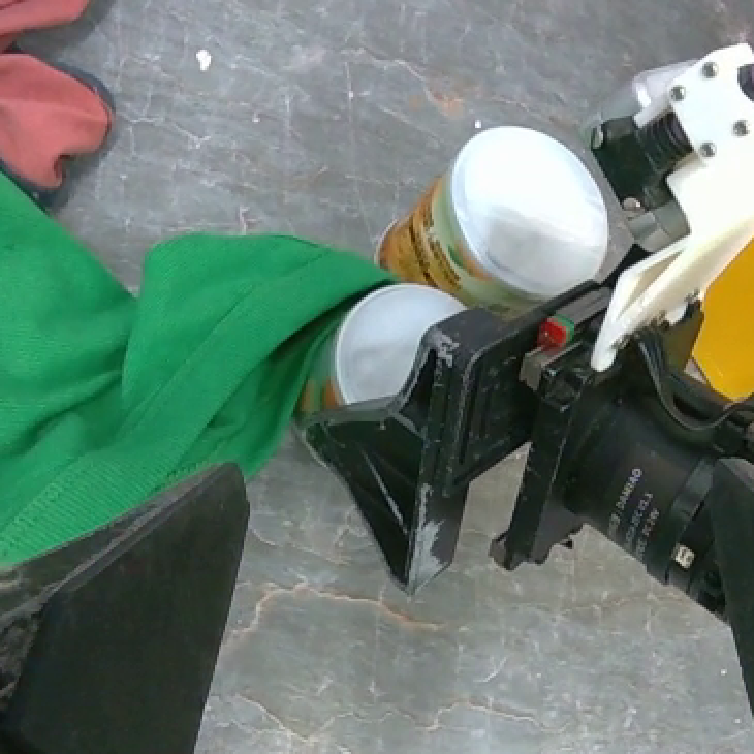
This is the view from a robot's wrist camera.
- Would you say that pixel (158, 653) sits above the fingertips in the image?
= Nope.
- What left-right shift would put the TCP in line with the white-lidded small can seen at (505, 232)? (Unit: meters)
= right by 0.011
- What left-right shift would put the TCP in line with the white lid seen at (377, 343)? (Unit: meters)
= left by 0.037
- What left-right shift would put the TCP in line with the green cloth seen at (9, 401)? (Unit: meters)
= left by 0.151
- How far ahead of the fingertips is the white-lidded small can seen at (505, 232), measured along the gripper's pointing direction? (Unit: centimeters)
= 16.9
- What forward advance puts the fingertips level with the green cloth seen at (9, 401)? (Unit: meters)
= 0.079
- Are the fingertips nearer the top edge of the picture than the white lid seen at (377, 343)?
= Nope.
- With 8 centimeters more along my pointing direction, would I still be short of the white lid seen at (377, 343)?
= Yep.
